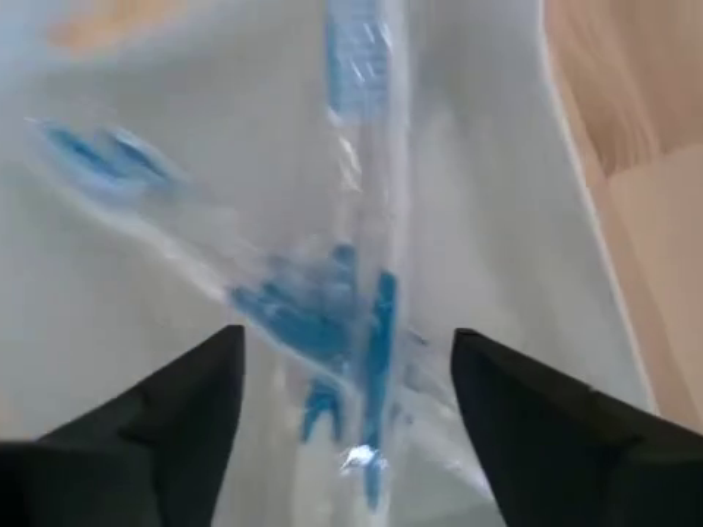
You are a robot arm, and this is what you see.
The forward distance from the fingertips along the tool axis to the white tray at (525, 220) is 0.054 m.
To line up on the white tray at (525, 220), the camera view shows the gripper should go up.
The arm's lateral step to align the jaws with the white tray at (525, 220) is 0.061 m right.
